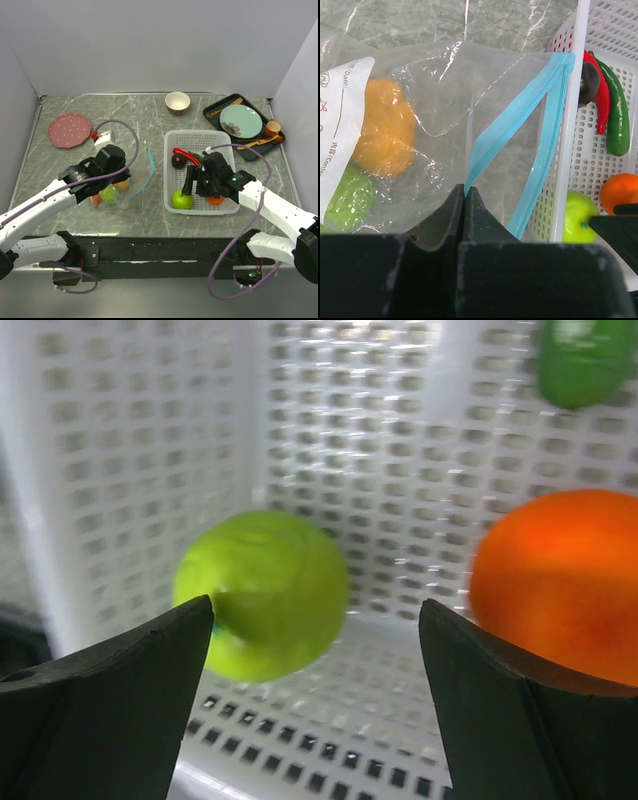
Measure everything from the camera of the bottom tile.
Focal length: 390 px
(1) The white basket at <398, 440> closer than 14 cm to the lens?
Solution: No
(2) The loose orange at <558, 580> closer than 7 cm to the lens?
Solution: No
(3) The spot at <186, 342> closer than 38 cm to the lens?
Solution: Yes
